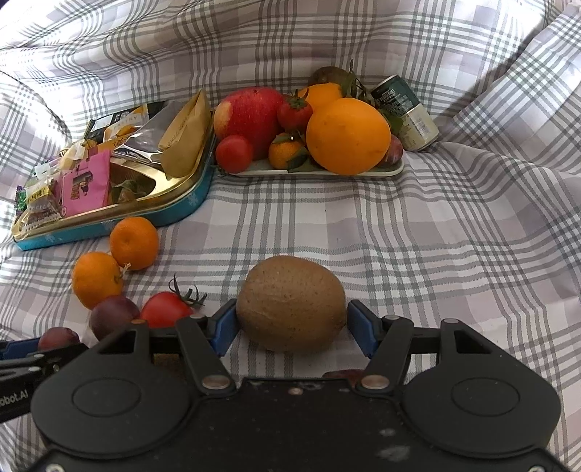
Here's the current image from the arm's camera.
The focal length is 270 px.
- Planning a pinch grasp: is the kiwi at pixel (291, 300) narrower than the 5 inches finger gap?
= Yes
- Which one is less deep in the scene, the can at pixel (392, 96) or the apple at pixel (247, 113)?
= apple
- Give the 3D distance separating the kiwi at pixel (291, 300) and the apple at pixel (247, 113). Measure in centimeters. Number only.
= 17.7
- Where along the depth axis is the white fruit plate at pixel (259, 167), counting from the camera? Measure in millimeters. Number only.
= 248
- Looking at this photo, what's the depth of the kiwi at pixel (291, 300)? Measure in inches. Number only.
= 5.1
